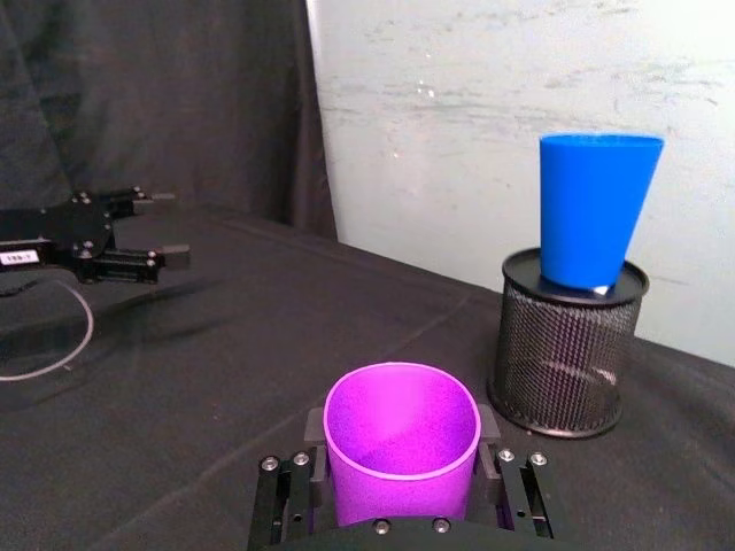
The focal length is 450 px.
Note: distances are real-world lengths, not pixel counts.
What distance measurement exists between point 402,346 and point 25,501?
10.54 inches

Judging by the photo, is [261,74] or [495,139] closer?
[495,139]

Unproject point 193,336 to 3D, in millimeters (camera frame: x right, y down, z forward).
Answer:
(-157, 55, 410)

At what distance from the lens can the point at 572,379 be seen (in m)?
0.266

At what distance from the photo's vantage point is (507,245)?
0.762 metres

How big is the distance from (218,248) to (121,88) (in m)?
0.334

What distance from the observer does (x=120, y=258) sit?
327 mm

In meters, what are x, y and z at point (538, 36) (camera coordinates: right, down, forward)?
(0.237, -0.334, 0.622)

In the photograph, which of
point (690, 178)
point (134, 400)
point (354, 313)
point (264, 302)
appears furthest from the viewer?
point (690, 178)

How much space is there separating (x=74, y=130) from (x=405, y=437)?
0.752 meters

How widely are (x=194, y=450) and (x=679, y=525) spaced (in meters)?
0.271

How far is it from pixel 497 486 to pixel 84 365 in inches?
14.15

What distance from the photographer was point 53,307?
0.468m

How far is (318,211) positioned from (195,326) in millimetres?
610

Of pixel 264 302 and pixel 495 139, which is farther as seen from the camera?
pixel 495 139

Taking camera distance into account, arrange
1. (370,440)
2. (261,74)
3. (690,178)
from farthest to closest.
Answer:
(261,74) → (690,178) → (370,440)

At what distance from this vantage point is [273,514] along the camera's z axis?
12.6 centimetres

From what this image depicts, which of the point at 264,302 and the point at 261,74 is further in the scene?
the point at 261,74

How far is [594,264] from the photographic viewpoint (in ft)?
0.831

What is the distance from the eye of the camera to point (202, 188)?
84.7 centimetres

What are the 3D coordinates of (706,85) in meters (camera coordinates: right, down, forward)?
(0.384, -0.216, 0.507)

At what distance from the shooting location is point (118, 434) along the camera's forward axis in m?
0.297

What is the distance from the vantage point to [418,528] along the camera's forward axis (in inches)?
4.14
